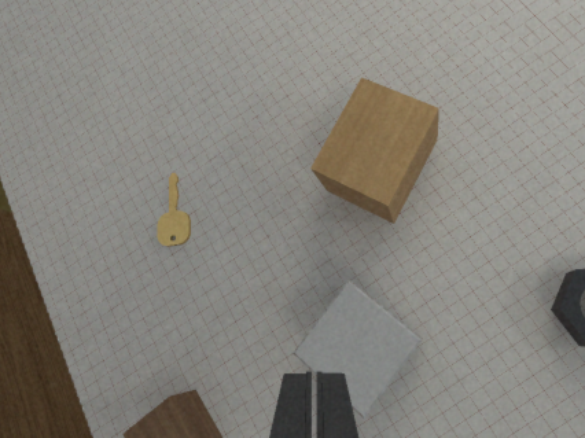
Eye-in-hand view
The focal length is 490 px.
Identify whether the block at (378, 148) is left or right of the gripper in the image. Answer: right
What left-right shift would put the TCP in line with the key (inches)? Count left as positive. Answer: 3.7
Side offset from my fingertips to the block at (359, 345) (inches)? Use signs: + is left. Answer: -0.8
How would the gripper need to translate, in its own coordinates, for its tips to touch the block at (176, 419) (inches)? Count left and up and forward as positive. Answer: 2.9, -5.4, 5.1
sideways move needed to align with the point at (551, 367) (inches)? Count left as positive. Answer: -4.9
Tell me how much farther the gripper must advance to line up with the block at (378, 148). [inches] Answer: 7.0
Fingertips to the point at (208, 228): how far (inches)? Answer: 9.5
